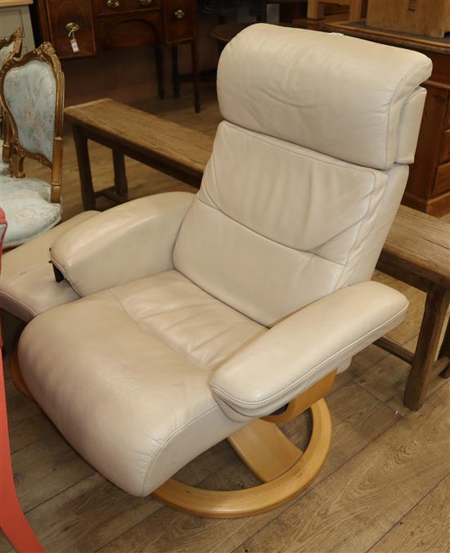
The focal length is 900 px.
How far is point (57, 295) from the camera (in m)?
2.274
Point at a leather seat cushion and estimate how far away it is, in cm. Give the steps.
Position in the image: (134, 374)
Edges: (51, 418), (249, 320)
Span in the image = sqrt((249 - 51)^2 + (418 - 320)^2) = 221 px
True span ≈ 48.4 cm
Distance = focal length * true span / span in the image = 900 * 48.4 / 221 = 197.1 cm
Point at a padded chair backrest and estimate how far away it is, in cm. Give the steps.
Position in the image: (301, 167)
Edges: (240, 309), (357, 39)
Span in the image = sqrt((357 - 240)^2 + (309 - 39)^2) = 294 px
True span ≈ 68.7 cm
Distance = focal length * true span / span in the image = 900 * 68.7 / 294 = 210.3 cm
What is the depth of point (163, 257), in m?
2.401
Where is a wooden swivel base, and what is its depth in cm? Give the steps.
Position in the image: (256, 457)
Edges: (20, 391), (327, 452)
Span in the image = sqrt((327 - 20)^2 + (452 - 391)^2) = 313 px
True span ≈ 76.0 cm
Distance = focal length * true span / span in the image = 900 * 76.0 / 313 = 218.5 cm
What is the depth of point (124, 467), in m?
1.806
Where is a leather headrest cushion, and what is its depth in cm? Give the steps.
Position in the image: (322, 91)
Edges: (219, 68), (420, 112)
Span in the image = sqrt((420 - 219)^2 + (112 - 68)^2) = 206 px
True span ≈ 46.1 cm
Distance = focal length * true span / span in the image = 900 * 46.1 / 206 = 201.4 cm
